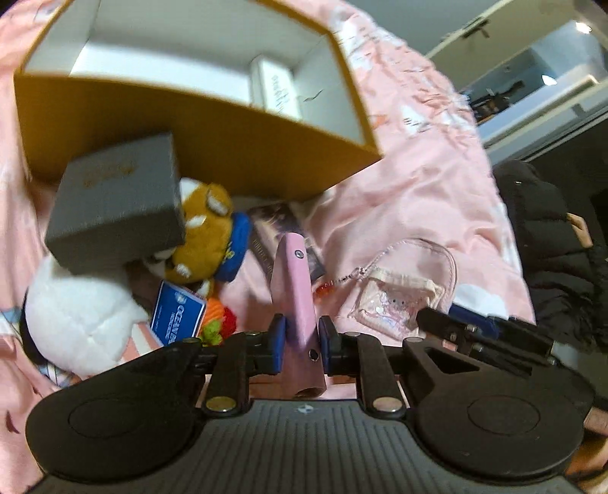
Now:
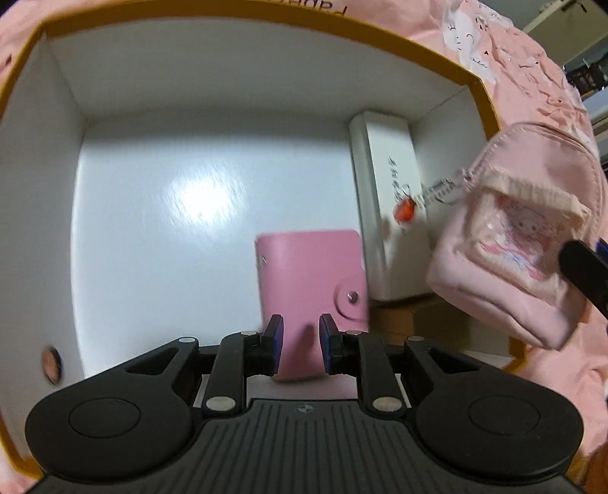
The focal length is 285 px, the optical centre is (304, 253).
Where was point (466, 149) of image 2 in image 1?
[324, 68]
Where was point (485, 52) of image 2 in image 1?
[368, 54]
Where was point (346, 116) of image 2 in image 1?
[248, 58]
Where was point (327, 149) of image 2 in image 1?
[236, 75]
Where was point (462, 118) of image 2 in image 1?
[322, 54]
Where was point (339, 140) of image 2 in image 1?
[244, 73]
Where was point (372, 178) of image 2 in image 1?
[262, 84]
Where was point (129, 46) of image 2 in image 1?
out of view
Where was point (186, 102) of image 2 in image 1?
[159, 34]
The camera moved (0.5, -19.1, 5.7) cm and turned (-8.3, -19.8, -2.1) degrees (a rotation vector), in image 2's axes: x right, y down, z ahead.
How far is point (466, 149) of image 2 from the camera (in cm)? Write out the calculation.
Match in image 1: (324, 68)
Lens distortion: too large to triangulate
Depth by eye: about 18.4 cm
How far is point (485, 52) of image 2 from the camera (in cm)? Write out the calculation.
Match in image 1: (368, 54)
Lens distortion: too large to triangulate
Depth by eye: about 37.3 cm
